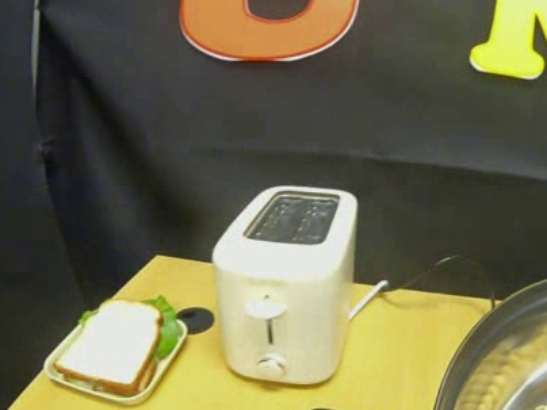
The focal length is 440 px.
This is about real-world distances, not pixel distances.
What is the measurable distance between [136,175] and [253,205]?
1.020 ft

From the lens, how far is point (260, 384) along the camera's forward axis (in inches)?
16.10

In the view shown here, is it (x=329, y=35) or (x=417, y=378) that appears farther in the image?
(x=329, y=35)

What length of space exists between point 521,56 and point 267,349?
1.889 ft

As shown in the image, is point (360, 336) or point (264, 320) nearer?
point (264, 320)

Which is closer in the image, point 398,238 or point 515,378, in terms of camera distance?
point 515,378

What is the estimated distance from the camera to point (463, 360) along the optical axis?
150 mm

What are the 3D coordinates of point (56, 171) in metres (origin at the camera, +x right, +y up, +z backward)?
(-0.382, 0.079, -0.685)

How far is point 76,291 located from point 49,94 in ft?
1.287

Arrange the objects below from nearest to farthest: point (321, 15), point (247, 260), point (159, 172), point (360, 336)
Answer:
1. point (247, 260)
2. point (360, 336)
3. point (321, 15)
4. point (159, 172)

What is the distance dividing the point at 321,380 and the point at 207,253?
380mm

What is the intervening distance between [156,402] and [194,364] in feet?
0.234

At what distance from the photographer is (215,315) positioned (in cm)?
53.1

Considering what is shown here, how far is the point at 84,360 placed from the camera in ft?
1.275

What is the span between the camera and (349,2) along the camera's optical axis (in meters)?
0.573

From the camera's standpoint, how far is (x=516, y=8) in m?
0.521

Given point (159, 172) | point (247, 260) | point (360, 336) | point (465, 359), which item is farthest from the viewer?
point (159, 172)

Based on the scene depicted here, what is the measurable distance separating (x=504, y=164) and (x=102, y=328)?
59.7 cm

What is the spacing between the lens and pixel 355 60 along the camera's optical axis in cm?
59.7

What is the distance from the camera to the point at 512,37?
21.08 inches

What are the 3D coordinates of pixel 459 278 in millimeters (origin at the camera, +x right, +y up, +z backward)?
(294, -129, -631)

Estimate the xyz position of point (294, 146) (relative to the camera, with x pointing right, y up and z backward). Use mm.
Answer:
(29, 99, -649)

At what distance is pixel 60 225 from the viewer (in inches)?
27.63
